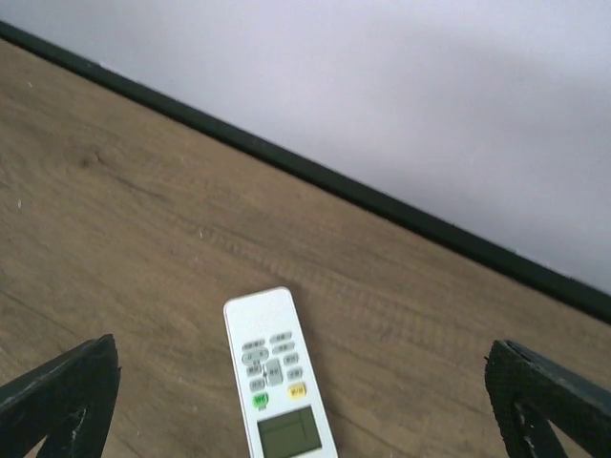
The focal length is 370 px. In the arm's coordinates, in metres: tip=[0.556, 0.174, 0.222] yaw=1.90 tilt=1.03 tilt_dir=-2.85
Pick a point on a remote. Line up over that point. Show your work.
Remote: pixel (283, 410)
Where the gripper would land: (292, 432)
Gap right in the picture ≈ -0.007 m
Gap up in the picture ≈ 0.013 m
Picture right, in the arm's axes = (cos(yaw), sin(yaw)) = (cos(1.90), sin(1.90)) = (-0.323, 0.946)
Picture up, in the arm's axes = (-sin(yaw), cos(yaw)) = (-0.946, -0.323)
Move = gap right × picture right + gap up × picture up = -0.007 × (-0.323, 0.946) + 0.013 × (-0.946, -0.323) = (-0.010, -0.011) m
New position = tip + move = (0.556, 0.174) + (-0.010, -0.011) = (0.546, 0.163) m
Distance to move = √((-0.010)² + (-0.011)²) = 0.015 m
Lined up to begin with (within 0.02 m)? 0.015 < 0.02, so yes
